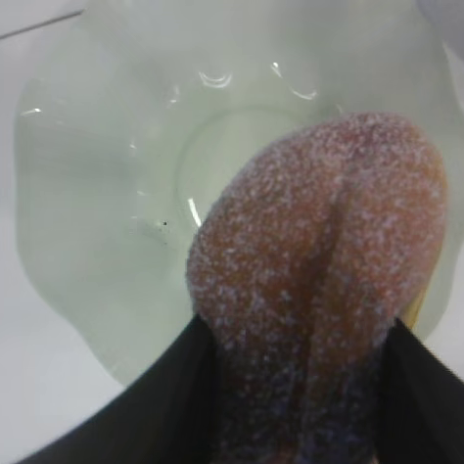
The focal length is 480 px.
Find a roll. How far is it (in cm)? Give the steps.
Location: (334, 255)
Endpoints: (190, 291), (421, 291)
Size in the image = 421 - 190 = 231 px
True size: about 5.1 cm
Distance from the camera = focal length * true size / size in the image = 480 * 5.1 / 231 = 10.6 cm
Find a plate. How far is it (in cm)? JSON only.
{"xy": [90, 195], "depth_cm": 24.9}
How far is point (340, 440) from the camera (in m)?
0.10
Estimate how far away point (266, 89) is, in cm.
27.7
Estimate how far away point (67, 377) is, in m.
0.28
